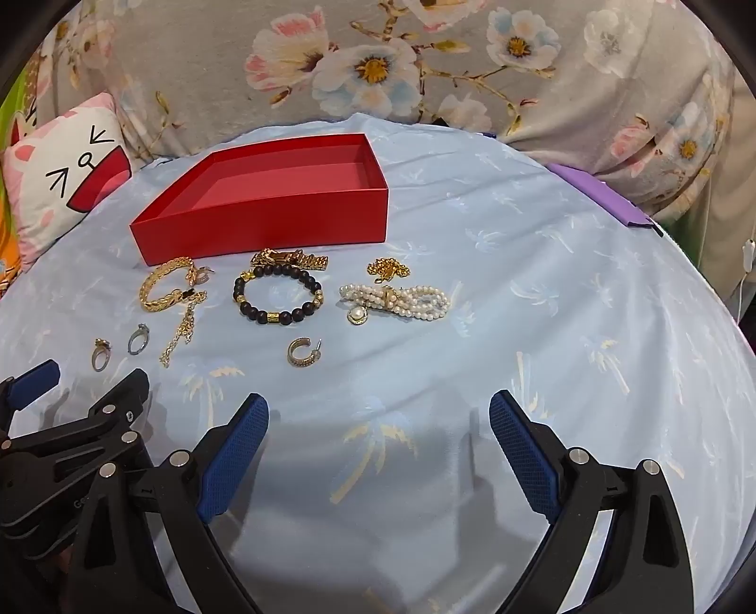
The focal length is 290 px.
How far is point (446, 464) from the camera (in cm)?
12.2
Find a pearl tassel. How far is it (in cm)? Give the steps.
Location: (429, 303)
Opposite edges: (356, 304), (450, 304)
Size in pixels = 450 − 356 = 94 px
Actual size ≈ 6.3 cm
Depth = focal length × actual size ÷ size in pixels = 290 × 6.3 ÷ 94 = 19.4 cm
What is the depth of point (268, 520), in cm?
9.8
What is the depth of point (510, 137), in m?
0.518
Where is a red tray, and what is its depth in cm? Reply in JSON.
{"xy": [201, 214], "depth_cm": 19.7}
